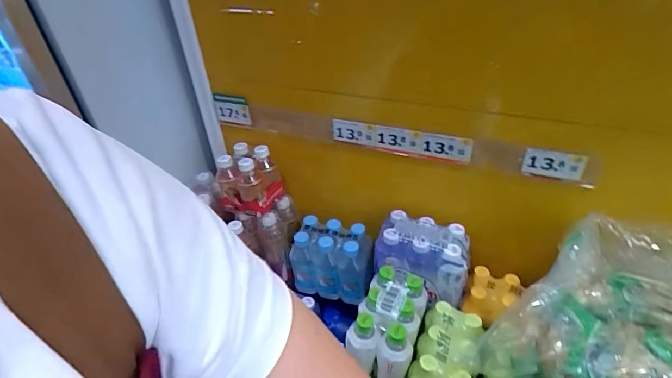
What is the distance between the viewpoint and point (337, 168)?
34.37 inches

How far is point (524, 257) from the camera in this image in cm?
82.9

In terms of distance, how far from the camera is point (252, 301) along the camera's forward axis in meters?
0.19

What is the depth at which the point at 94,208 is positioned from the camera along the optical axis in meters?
0.15

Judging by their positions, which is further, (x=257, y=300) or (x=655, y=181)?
(x=655, y=181)

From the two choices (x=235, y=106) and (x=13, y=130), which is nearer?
(x=13, y=130)

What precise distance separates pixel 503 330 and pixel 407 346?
15.5cm

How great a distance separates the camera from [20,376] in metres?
0.12

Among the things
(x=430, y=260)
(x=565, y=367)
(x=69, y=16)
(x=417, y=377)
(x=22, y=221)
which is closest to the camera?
(x=22, y=221)

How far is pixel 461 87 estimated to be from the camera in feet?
2.17

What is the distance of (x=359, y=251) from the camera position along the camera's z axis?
2.667ft

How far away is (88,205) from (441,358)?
0.65 meters

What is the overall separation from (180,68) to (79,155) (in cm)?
77.8

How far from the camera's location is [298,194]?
3.239ft

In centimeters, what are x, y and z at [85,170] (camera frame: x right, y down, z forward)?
(-9.8, -0.7, 15.1)

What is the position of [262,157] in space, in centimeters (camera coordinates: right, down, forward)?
(-16.0, -6.9, 83.4)

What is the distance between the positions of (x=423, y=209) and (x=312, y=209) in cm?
29.0

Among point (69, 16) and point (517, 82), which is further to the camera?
point (69, 16)

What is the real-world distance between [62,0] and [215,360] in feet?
3.60

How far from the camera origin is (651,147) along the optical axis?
0.67 meters

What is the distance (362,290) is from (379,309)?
0.539 feet

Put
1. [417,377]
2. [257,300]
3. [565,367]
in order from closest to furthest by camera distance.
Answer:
[257,300] → [565,367] → [417,377]

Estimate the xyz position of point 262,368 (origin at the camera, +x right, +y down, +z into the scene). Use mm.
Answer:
(-37, 92, 197)
